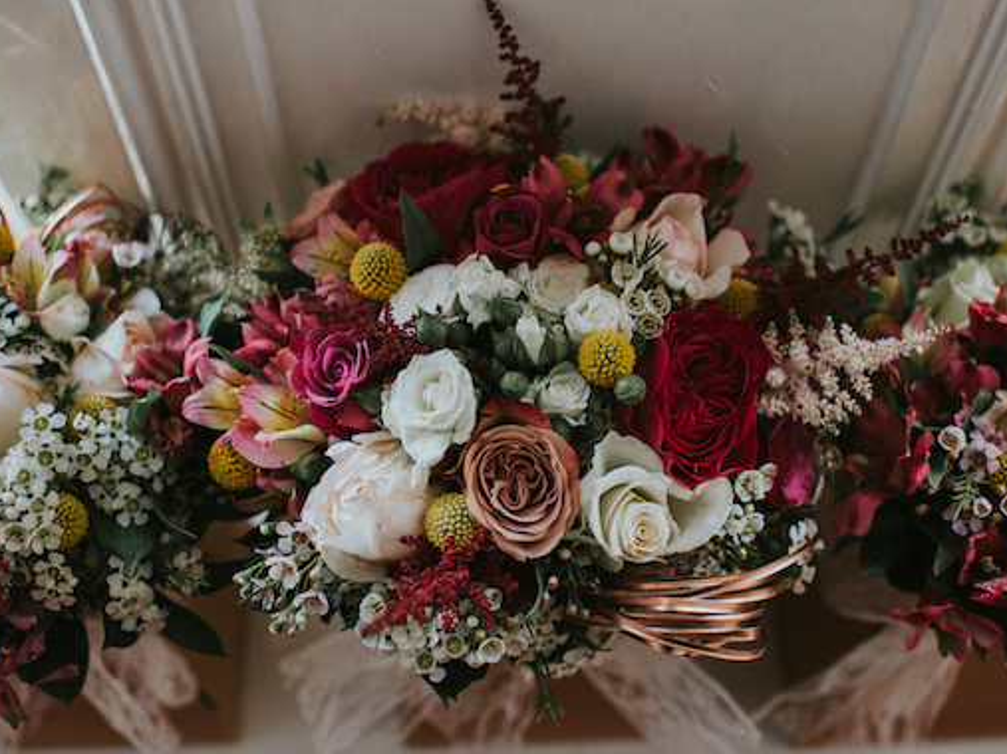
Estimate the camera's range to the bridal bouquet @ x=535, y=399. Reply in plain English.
37.0 cm from the camera.
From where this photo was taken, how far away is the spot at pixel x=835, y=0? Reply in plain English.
I'd say 45.1 cm.
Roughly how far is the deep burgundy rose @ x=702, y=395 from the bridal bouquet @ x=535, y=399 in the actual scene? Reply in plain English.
It's about 7.0 cm.
